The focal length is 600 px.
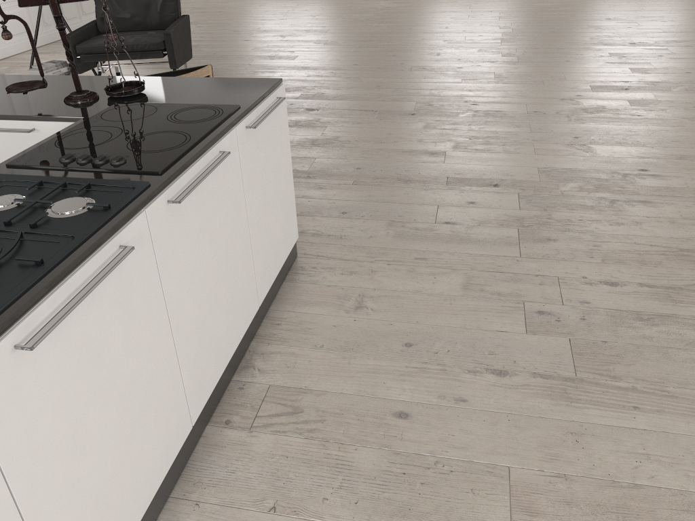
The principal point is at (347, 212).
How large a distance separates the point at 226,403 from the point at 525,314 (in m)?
1.24

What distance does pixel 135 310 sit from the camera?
1510mm

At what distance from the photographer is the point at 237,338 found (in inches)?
87.1

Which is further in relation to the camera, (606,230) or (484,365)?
(606,230)

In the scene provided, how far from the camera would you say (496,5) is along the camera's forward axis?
31.3 ft

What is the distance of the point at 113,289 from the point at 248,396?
883 mm

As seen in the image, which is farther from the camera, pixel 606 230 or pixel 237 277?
pixel 606 230

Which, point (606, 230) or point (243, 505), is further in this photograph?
point (606, 230)

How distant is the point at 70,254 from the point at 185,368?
64cm

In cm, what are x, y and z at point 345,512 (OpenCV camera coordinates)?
(-1, 85, 171)

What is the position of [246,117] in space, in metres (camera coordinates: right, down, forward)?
(-0.37, -0.35, 2.18)

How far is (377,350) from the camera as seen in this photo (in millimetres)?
2318

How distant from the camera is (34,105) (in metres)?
2.35

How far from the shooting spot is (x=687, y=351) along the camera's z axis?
224 cm

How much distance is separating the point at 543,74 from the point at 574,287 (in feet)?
12.0

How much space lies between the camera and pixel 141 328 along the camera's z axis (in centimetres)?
154

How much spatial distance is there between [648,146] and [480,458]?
299 centimetres

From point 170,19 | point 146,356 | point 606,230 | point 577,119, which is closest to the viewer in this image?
point 146,356

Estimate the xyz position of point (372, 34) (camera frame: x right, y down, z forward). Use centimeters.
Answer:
(33, -232, 784)

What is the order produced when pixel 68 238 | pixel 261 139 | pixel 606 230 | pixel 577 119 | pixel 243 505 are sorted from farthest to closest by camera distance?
pixel 577 119 > pixel 606 230 > pixel 261 139 > pixel 243 505 > pixel 68 238

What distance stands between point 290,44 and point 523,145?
13.8ft

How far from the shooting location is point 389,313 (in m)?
2.52

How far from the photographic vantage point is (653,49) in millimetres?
6481
